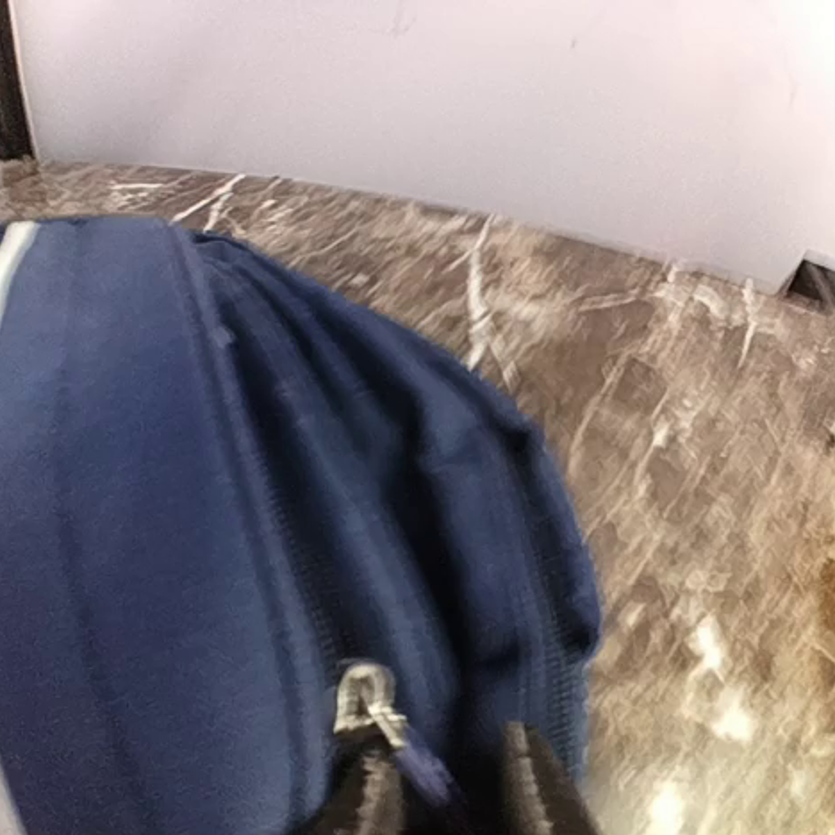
- I want to know how far the metal zip slider near (361,700) is from the camera.
- About 97 mm.
- Does the metal zip slider near (361,700) lie on the left-hand or right-hand side of the gripper?
- Left.
